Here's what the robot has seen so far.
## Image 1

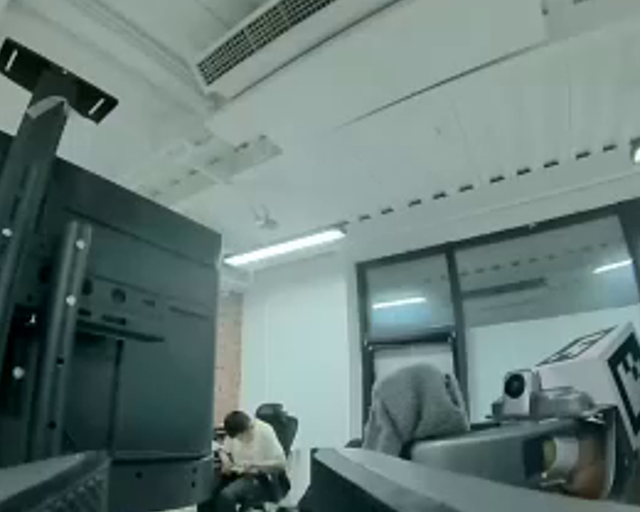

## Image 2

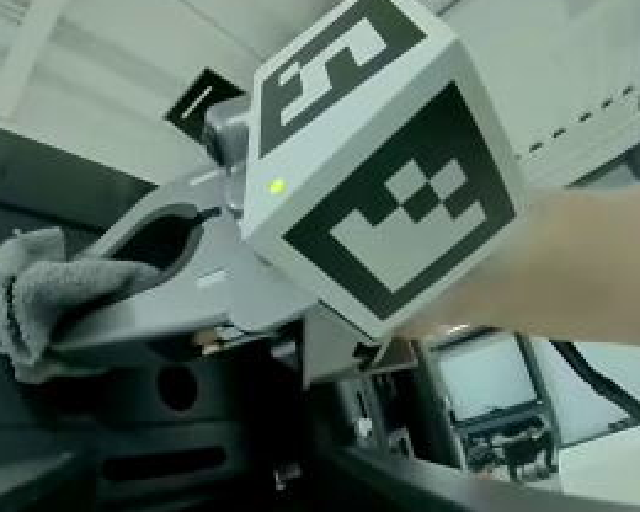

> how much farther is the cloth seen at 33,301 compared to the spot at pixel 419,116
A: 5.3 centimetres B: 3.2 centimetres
B
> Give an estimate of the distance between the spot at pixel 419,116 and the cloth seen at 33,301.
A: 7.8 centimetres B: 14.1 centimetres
B
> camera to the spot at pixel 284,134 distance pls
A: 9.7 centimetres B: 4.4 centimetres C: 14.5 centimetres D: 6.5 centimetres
A
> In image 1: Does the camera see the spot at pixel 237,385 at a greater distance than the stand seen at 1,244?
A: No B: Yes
B
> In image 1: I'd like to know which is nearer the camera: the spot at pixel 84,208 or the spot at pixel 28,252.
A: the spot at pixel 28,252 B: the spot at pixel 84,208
A
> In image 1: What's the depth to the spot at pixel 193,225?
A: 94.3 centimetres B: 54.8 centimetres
A
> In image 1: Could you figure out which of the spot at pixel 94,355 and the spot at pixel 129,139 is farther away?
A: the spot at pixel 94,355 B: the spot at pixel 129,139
B
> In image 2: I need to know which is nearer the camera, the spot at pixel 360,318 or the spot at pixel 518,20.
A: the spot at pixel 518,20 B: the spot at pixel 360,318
B
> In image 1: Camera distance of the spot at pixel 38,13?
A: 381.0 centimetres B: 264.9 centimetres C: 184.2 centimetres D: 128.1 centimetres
D
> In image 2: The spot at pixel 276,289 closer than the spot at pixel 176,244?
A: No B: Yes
B
